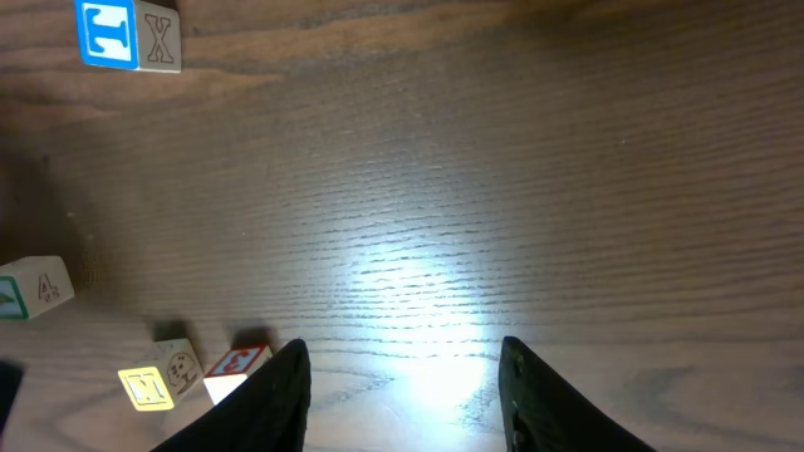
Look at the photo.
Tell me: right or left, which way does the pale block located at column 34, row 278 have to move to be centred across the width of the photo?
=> Right
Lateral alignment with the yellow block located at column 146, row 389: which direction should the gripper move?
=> Left
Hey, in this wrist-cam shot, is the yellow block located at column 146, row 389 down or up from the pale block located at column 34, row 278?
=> Down
